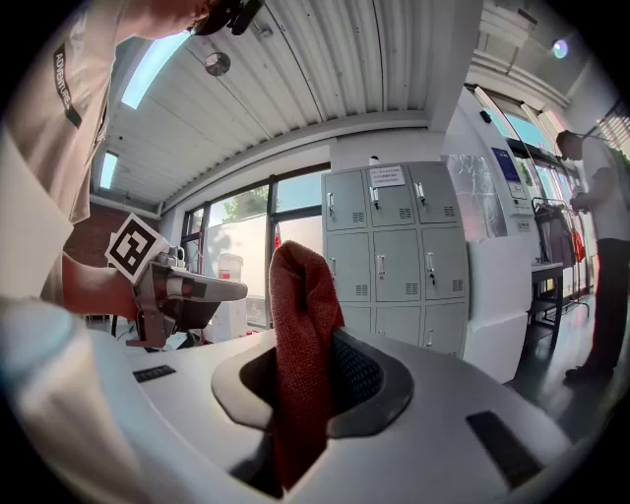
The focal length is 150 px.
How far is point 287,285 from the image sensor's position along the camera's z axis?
10.4cm

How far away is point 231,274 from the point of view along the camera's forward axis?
1.507 meters

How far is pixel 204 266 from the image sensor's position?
97.39 inches

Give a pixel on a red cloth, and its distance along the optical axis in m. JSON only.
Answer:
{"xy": [300, 336], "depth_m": 0.083}

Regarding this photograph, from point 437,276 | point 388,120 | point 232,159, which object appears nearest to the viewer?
point 437,276

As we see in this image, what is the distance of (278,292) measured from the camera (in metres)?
0.100

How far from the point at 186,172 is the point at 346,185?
118.39 inches

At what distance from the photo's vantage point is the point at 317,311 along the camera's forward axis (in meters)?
0.099

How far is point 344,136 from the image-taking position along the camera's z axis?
4.997 ft

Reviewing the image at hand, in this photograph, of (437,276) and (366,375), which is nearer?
(366,375)

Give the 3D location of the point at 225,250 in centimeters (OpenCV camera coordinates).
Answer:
(-153.4, -2.7, 230.9)

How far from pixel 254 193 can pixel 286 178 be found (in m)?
0.621

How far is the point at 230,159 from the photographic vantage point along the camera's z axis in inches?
76.21

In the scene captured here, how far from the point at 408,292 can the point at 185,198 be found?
404.4cm

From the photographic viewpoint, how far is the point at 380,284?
0.821 meters

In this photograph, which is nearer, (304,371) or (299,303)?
(304,371)

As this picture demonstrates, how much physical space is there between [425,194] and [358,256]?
0.598 meters

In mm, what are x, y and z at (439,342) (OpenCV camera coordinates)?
(743, 542, 657)
